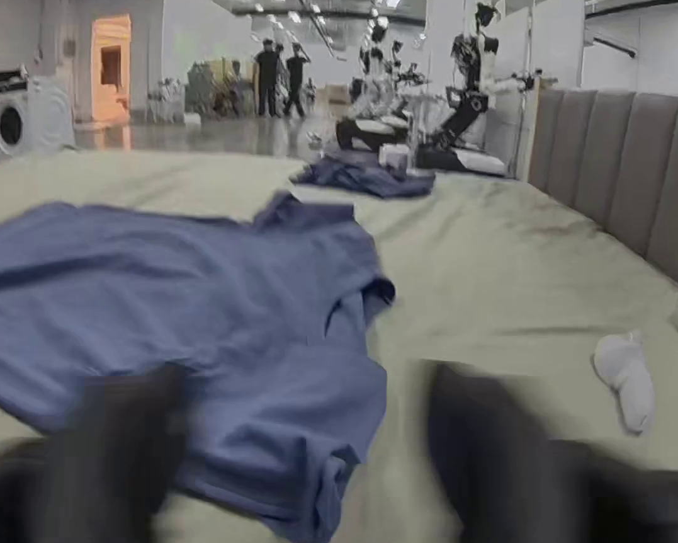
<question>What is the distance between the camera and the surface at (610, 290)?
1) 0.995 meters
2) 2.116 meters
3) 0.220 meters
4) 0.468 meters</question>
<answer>4</answer>
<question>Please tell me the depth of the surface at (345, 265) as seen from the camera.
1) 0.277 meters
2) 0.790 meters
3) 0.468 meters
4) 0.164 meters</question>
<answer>3</answer>
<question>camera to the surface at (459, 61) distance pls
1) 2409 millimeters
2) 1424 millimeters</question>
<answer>1</answer>
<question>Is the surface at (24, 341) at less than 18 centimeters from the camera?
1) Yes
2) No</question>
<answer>2</answer>
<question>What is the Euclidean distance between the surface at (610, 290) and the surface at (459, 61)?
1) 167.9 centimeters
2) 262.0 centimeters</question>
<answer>2</answer>
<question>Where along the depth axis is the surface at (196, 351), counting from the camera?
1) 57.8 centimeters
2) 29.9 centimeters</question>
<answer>2</answer>
